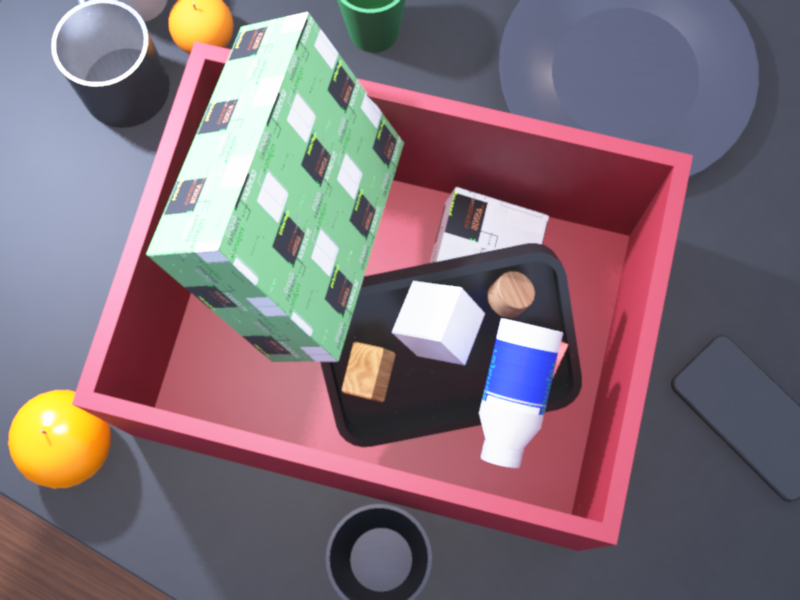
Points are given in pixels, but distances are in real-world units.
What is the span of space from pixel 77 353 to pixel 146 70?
0.26 meters

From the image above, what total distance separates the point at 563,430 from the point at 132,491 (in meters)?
0.38

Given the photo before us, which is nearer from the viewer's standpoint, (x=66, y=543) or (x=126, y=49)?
(x=126, y=49)

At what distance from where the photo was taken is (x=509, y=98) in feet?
3.19

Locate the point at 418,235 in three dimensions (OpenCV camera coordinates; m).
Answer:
(0.017, -0.059, 0.955)

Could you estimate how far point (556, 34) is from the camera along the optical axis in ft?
3.29

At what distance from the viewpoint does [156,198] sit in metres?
0.79

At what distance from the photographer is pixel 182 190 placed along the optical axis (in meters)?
0.70

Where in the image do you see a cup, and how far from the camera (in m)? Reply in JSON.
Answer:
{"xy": [378, 555], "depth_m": 0.880}

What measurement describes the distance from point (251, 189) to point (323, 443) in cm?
29.9

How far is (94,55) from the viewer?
0.99 metres

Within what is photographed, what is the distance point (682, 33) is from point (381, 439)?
0.50 metres

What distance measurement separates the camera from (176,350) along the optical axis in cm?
92.9

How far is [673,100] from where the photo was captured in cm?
98.7

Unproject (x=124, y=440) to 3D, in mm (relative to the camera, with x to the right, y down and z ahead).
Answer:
(-242, 124, 912)

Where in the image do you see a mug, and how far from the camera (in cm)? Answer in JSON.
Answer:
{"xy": [108, 54], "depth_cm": 100.5}

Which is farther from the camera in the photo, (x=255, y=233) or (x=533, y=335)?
(x=533, y=335)

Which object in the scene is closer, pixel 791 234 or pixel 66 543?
pixel 791 234

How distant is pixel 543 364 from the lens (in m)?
0.76
